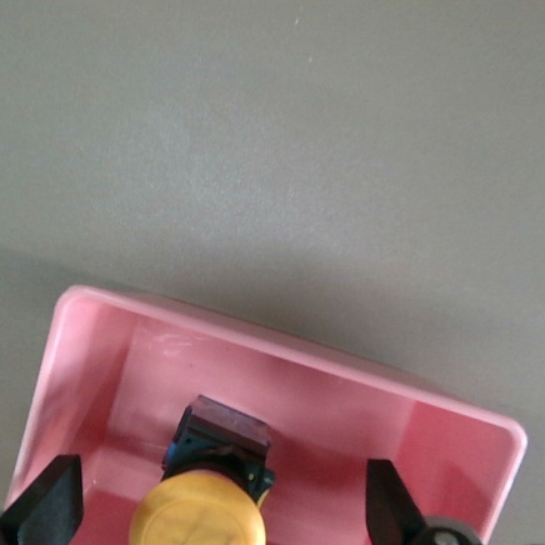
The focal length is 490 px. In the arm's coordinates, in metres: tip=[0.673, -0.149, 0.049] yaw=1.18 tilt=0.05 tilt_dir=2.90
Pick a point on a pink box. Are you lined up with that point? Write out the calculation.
Pink box: pixel (295, 349)
Spot straight below the gripper: (228, 470)
Error right in the picture ≈ 0.022 m
Error up in the picture ≈ 0.043 m
Picture right, in the arm's axes = (cos(yaw), sin(yaw)) = (cos(1.18), sin(1.18)) = (0.381, 0.925)
Picture up, in the arm's axes = (-sin(yaw), cos(yaw)) = (-0.925, 0.381)
Move = error right · picture right + error up · picture up = 0.022 · (0.381, 0.925) + 0.043 · (-0.925, 0.381) = (-0.031, 0.037) m
Goal = tip + move = (0.673, -0.149) + (-0.031, 0.037) = (0.642, -0.112) m
Distance to move = √((-0.031)² + 0.037²) = 0.048 m
Lined up (within 0.02 m)? 0.048 ≥ 0.02, so no
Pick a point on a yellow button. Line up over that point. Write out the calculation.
Yellow button: pixel (198, 533)
Spot straight below the gripper: (228, 470)
Error right in the picture ≈ -0.007 m
Error up in the picture ≈ -0.005 m
Picture right, in the arm's axes = (cos(yaw), sin(yaw)) = (cos(1.18), sin(1.18)) = (0.381, 0.925)
Picture up, in the arm's axes = (-sin(yaw), cos(yaw)) = (-0.925, 0.381)
Move = error right · picture right + error up · picture up = -0.007 · (0.381, 0.925) + (-0.005) · (-0.925, 0.381) = (0.002, -0.008) m
Goal = tip + move = (0.673, -0.149) + (0.002, -0.008) = (0.675, -0.157) m
Distance to move = √(0.002² + (-0.008)²) = 0.008 m
Lined up already (within 0.02 m)? 0.008 < 0.02, so yes
